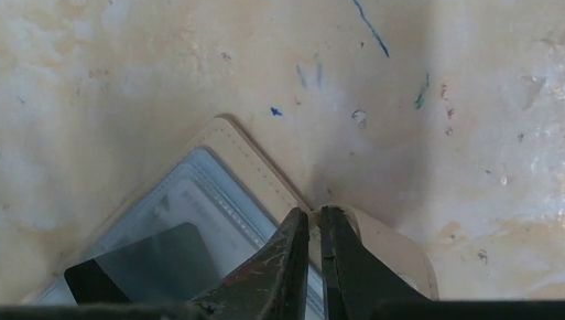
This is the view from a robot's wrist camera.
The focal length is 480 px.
1. Which of these is closer to the viewer: the point at [23, 13] or the point at [556, 221]?
point at [556, 221]
2. Distance from camera to the point at [145, 32]: does it exceed 68 millimetres?
Yes.
3. Tell me the distance between the camera and the point at [204, 55]. [millimetres]
148
4. What depth does the camera see the point at [421, 156] at? [millimetres]
137
5. Okay, the point at [479, 307] versus the point at [79, 33]: which one's closer to the camera?
point at [479, 307]
6. Work out how far the point at [23, 13] is from the point at [421, 156]. [millimetres]
137
